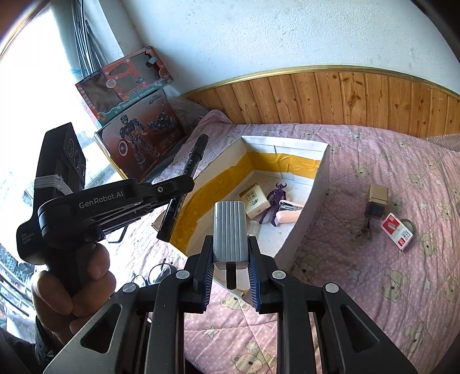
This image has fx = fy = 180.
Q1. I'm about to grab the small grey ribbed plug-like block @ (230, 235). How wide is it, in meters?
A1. 0.021 m.

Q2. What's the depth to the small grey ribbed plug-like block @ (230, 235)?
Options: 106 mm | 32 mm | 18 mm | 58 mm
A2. 106 mm

